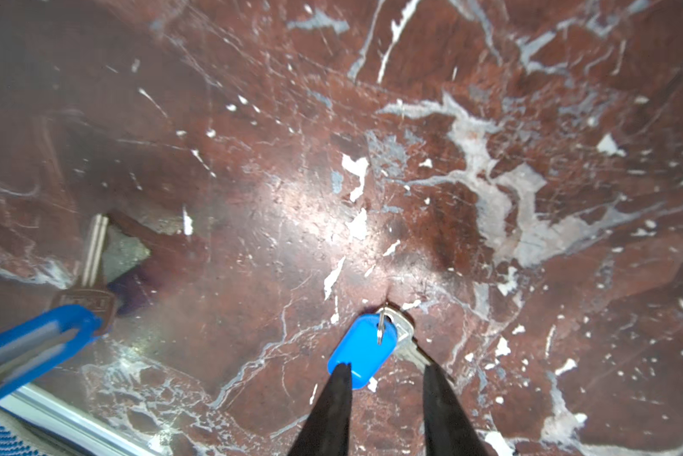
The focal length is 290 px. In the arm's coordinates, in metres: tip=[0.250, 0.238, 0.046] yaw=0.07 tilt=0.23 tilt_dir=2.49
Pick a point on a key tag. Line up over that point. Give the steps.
Key tag: pixel (358, 351)
Spot straight below the gripper: (401, 303)
Error right in the image: about -0.019 m
Error up in the image: about -0.023 m
Image right, in the arm's axes = (cos(yaw), sin(yaw)) = (cos(0.07), sin(0.07)) = (0.998, 0.070)
Image up, in the arm's axes = (-sin(yaw), cos(yaw)) = (-0.070, 0.998)
Move = error right * image right + error up * image up = -0.019 * (0.998, 0.070) + (-0.023) * (-0.070, 0.998) = (-0.017, -0.024) m
New position = tip + move = (0.250, 0.238) + (-0.017, -0.024) = (0.233, 0.214) m
Distance to move = sqrt((-0.017)^2 + (-0.024)^2) = 0.029 m
Lined up already (within 0.02 m)? 0.029 >= 0.02, so no
